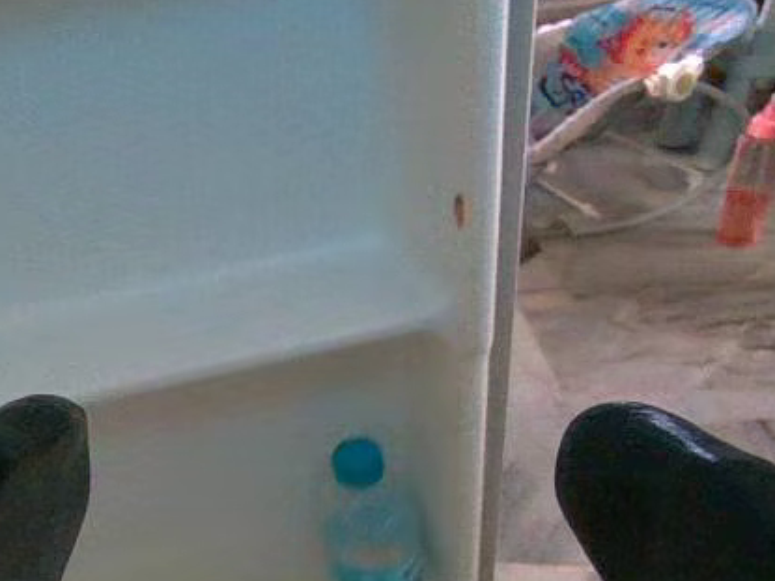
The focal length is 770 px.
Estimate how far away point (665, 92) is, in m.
1.42
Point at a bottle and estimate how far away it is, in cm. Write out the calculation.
Position in the image: (372, 533)
Edge pixels: (327, 521), (419, 521)
Size in the image = 419 - 327 = 92 px
Real size ≈ 5.7 cm
Distance from the camera = focal length * real size / size in the image = 770 * 5.7 / 92 = 47.7 cm
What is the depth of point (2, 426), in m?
0.08
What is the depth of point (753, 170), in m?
1.38
